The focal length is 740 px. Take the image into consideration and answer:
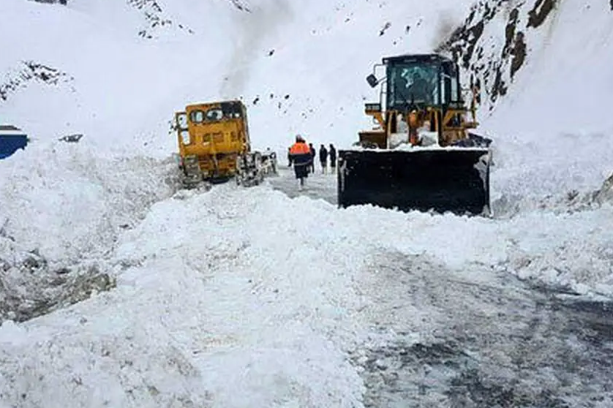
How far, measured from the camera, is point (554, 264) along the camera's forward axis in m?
9.76

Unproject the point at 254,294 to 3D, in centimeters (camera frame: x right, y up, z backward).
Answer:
(-58, -102, -835)

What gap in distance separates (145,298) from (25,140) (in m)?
46.9

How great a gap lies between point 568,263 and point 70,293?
655 cm

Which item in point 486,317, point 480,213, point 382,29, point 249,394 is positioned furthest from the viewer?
point 382,29

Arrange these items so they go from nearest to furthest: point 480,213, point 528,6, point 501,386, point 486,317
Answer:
point 501,386
point 486,317
point 480,213
point 528,6

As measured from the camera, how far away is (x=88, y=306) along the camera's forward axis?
806cm

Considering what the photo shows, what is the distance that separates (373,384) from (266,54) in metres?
64.8

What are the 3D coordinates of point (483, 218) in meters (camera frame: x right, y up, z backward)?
(3.12, -0.26, -12.95)

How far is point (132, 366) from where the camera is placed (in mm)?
4749

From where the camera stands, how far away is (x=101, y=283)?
981 cm

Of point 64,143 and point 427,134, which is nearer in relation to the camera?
point 427,134

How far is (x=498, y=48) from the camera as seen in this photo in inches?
1352

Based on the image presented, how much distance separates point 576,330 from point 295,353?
3.16m

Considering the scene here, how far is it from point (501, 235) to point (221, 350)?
631 centimetres

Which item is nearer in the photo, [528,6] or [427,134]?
[427,134]

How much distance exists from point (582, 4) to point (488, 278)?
850 inches

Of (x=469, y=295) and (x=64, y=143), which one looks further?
(x=64, y=143)

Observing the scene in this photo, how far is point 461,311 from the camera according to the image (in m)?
7.95

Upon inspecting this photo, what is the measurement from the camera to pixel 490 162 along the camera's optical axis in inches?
569

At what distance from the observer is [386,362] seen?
6340 mm

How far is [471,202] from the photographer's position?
13.9m

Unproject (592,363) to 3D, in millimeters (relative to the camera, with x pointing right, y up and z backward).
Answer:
(2489, -1386, -6359)
